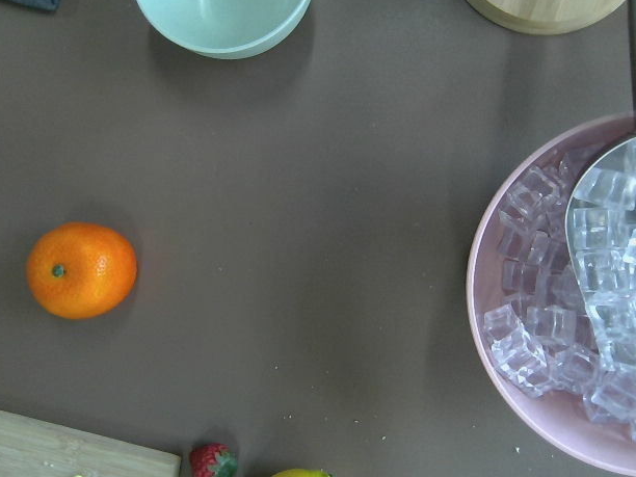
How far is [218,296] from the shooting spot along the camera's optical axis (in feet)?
1.254

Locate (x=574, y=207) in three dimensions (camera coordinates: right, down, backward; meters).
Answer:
(0.142, -0.017, -0.265)

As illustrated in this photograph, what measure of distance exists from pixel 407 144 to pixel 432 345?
154 millimetres

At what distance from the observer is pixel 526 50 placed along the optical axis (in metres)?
0.359

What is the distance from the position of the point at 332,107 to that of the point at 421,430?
10.10 inches

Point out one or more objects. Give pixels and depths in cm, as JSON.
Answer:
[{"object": "orange", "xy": [80, 271], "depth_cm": 34.0}, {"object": "pink ice bowl", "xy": [568, 297], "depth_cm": 29.7}]

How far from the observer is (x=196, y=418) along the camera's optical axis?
38.2 centimetres

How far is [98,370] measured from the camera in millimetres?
392

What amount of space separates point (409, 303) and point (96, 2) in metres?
0.356

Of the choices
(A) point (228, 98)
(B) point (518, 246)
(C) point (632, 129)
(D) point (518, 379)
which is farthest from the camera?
(A) point (228, 98)

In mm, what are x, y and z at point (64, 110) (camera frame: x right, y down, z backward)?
(-210, -106, -399)

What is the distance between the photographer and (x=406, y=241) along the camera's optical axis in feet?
1.202

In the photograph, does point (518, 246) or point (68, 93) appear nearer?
point (518, 246)

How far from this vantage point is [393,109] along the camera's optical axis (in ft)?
1.211

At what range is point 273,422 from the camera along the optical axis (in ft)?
1.232

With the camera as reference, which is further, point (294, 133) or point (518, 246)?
point (294, 133)

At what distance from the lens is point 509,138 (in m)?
0.359

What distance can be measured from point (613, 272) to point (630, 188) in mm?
48
